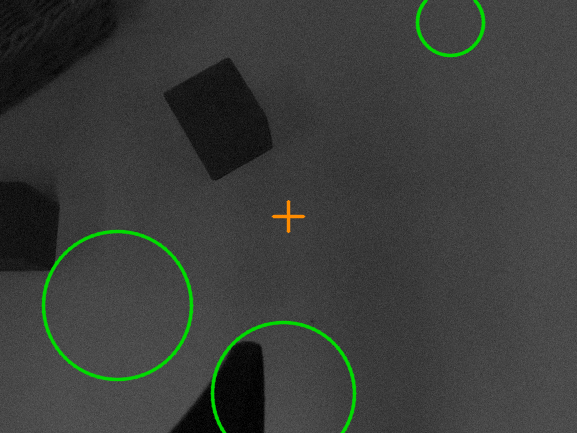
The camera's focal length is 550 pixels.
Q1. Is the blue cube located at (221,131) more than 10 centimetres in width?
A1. No

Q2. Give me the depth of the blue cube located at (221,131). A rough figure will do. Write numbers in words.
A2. Thirty-five centimetres

